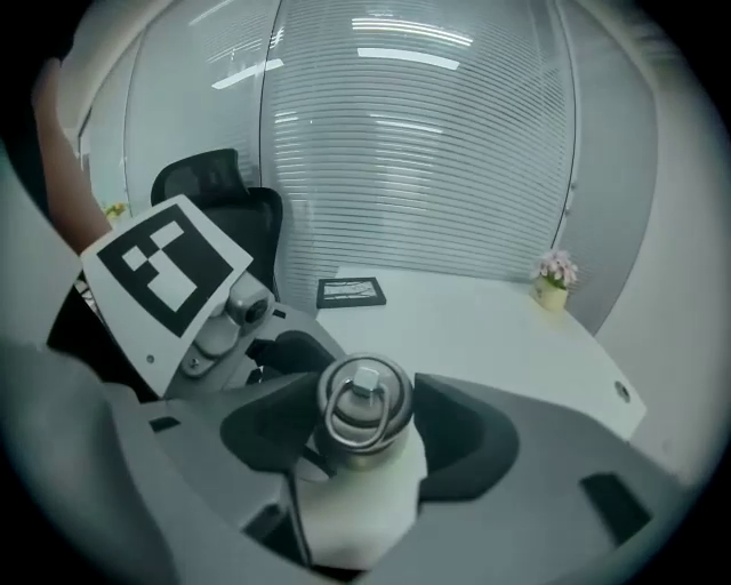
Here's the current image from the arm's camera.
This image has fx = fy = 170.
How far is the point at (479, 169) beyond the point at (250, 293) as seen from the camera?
300 mm
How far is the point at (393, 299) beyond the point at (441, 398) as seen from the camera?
349 mm
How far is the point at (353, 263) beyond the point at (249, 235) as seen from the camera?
138 mm
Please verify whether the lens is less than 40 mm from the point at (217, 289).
No
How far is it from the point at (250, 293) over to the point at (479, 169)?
617 mm
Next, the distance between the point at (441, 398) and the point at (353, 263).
540 mm
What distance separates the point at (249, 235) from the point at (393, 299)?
453 mm
